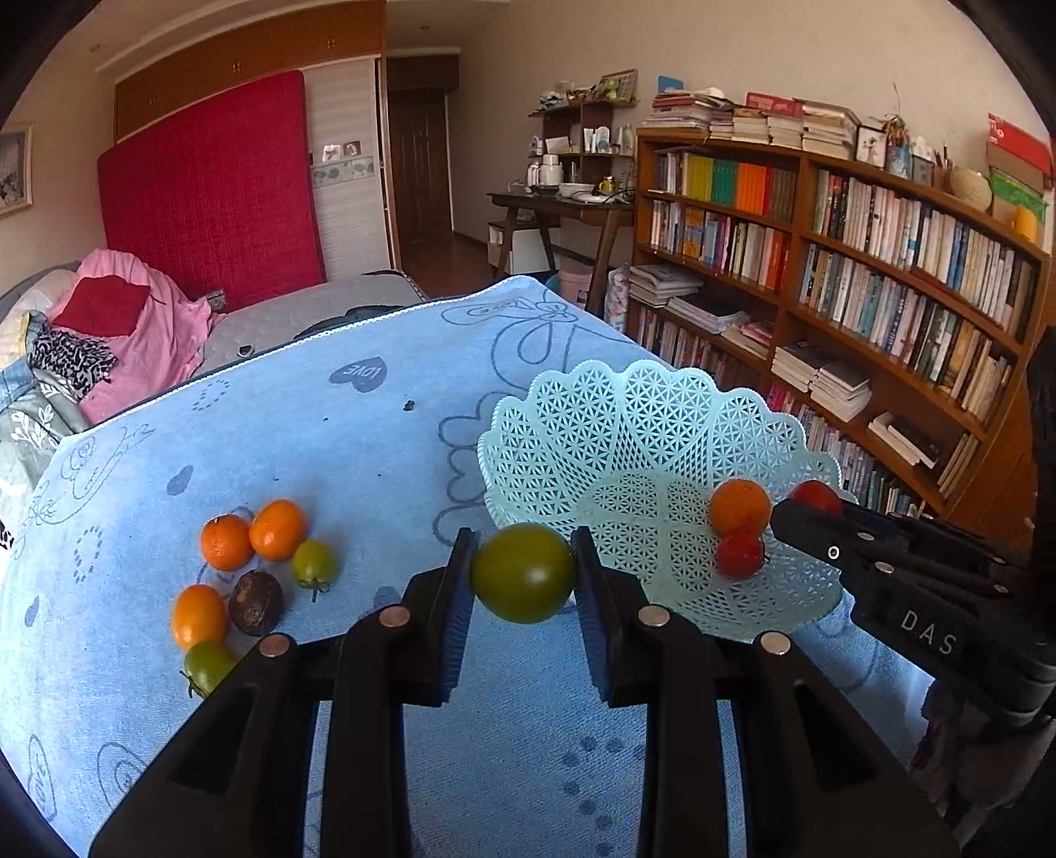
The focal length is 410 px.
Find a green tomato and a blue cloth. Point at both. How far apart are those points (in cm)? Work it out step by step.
Green tomato: pixel (526, 567), depth: about 10.1 cm
Blue cloth: pixel (522, 767), depth: about 13.5 cm
Offset across the image: about 11.1 cm
Depth offset = 13.5 - 10.1 = 3.4 cm
Straight-line distance = sqrt(offset across the image^2 + depth offset^2) = sqrt(11.1^2 + 3.4^2) = 11.6 cm
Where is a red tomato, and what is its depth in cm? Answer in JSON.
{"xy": [738, 555], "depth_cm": 18.9}
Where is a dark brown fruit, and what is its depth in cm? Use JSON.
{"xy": [255, 606], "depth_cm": 16.6}
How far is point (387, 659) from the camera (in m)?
0.064
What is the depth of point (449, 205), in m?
4.774
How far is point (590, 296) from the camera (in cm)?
176.9
